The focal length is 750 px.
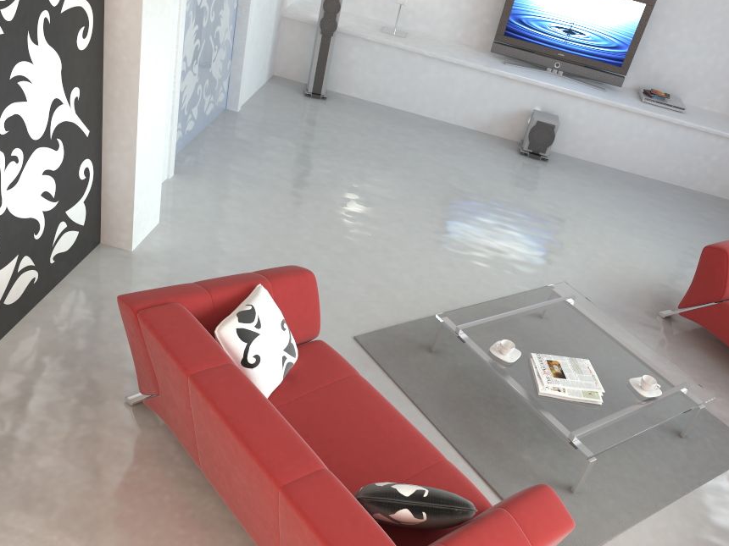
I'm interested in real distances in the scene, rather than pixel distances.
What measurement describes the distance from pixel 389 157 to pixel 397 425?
3789 mm

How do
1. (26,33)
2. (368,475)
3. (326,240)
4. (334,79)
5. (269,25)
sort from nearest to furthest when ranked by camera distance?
(368,475), (26,33), (326,240), (269,25), (334,79)

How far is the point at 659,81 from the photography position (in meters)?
7.65

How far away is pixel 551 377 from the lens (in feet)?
12.6

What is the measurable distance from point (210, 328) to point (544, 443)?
1.85 m

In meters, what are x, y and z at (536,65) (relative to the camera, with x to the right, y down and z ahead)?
(1.75, -2.11, 7.65)

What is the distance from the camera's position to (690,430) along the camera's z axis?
13.7 ft

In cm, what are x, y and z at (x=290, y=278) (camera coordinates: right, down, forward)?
(-34, 3, 347)

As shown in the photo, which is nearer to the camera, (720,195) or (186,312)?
(186,312)

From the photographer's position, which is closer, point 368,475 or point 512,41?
point 368,475

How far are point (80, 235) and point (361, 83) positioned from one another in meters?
4.05

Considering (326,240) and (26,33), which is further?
(326,240)

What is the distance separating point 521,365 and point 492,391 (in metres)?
0.30

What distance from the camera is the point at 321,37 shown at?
7.13 m

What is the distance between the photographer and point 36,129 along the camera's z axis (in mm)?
3536

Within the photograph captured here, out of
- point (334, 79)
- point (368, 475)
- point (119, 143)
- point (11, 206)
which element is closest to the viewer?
point (368, 475)

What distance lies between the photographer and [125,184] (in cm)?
437

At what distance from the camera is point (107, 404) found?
352cm

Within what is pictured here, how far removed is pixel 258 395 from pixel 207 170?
3304mm

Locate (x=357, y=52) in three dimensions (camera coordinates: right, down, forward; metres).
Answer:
(-0.07, -2.18, 7.47)

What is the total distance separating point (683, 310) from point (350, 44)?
4.14 m

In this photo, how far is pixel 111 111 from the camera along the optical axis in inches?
163

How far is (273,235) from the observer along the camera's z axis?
5094 mm
